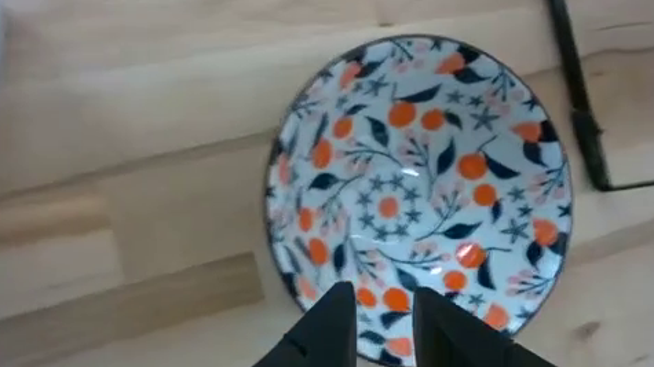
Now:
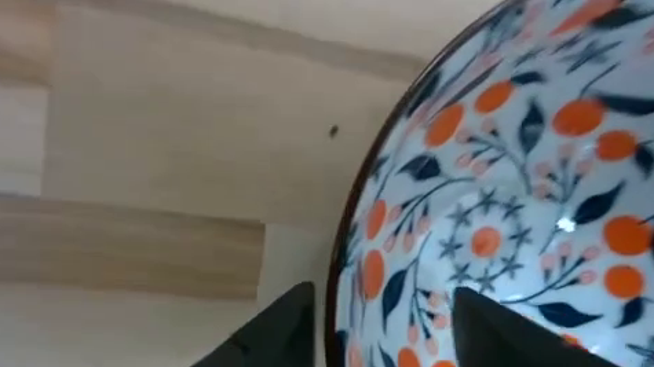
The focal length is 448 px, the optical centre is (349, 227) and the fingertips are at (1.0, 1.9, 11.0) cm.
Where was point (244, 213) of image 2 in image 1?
[238, 249]
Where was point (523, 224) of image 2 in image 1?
[408, 187]
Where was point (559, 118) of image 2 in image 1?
[392, 119]
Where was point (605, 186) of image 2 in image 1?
[444, 144]
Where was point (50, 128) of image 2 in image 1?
[118, 246]
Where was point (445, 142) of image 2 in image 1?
[329, 162]
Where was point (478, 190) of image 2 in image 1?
[368, 180]
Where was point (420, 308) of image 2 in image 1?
[362, 262]
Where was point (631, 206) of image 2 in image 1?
[464, 148]
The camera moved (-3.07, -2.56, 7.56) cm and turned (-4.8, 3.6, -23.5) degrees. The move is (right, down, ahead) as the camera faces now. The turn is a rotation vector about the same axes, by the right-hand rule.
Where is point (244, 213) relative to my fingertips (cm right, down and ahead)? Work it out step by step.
In image 1: (238, 249)
Lens distortion: small
Corrected for the turn = (238, 249) rotated by (4.8, -3.6, 23.5) degrees = (216, 160)
Parallax in y = 160 - 213 = -53 px
Pixels from centre = 160 - 227 = -67 px
Depth = (focal length · move down - pixels from centre · move ahead) / parallax = (448 · (-2.56) - (-67) · 7.56) / (-53) = (-1146.88 - (-506.52)) / (-53) = -640.36 / (-53) = 12.1 cm
Right of the camera = (x - centre x) · depth / focal length = (244 - 349) · 12.1 / 448 = -2.8 cm
Down from the camera = (y - centre y) · depth / focal length = (213 - 227) · 12.1 / 448 = -0.4 cm
Offset = (right, down, depth) - fingertips = (-2.8, -0.4, 12.1) - (1.0, 1.9, 11.0) = (-3.8, -2.3, 1.1) cm
If I closed now, would that point be between the fingertips? no
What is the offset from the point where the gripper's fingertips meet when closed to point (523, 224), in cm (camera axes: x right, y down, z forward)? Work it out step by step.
In image 1: (408, 187)
Lens distortion: small
Corrected for the turn = (408, 187) rotated by (4.8, -3.6, 23.5) degrees = (399, 172)
Parallax in x = 399 - 523 = -124 px
Pixels from centre = 399 - 349 = 50 px
Depth = (focal length · move right - pixels from centre · move ahead) / parallax = (448 · (-3.07) - 50 · 7.56) / (-124) = (-1375.36 - 378) / (-124) = -1753.36 / (-124) = 14.1 cm
Right of the camera = (x - centre x) · depth / focal length = (523 - 349) · 14.1 / 448 = 5.5 cm
Down from the camera = (y - centre y) · depth / focal length = (224 - 227) · 14.1 / 448 = -0.1 cm
Offset = (right, down, depth) - fingertips = (5.5, -0.1, 14.1) - (1.0, 1.9, 11.0) = (4.5, -2.0, 3.1) cm
If I closed now, would that point be between the fingertips? no
